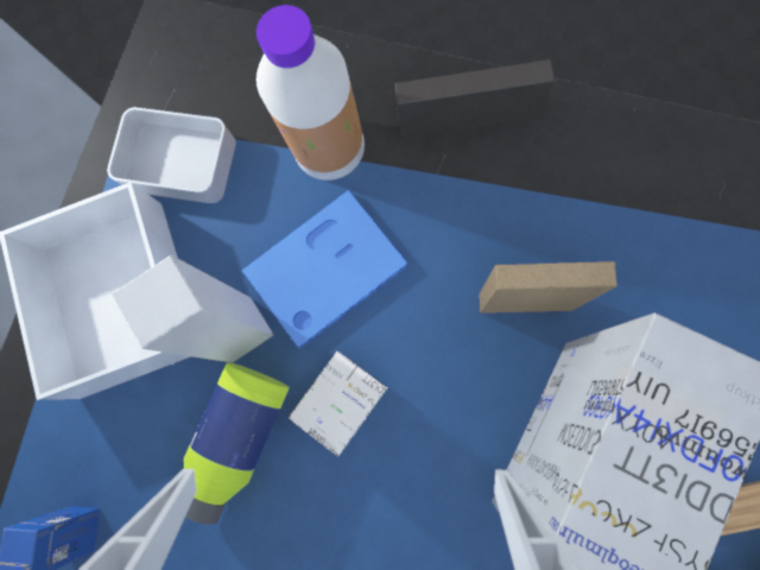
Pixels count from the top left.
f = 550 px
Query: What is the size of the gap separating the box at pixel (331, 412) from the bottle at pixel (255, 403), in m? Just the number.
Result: 0.008
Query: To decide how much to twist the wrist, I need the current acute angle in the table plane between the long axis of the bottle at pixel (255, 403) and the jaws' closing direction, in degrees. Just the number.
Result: 68
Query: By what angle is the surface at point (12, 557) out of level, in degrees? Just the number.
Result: 0
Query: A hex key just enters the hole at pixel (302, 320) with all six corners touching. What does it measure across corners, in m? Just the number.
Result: 0.015
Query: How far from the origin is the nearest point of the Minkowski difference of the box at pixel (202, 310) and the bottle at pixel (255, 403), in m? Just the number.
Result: 0.004
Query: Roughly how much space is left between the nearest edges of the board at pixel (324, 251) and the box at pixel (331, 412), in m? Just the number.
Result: 0.021
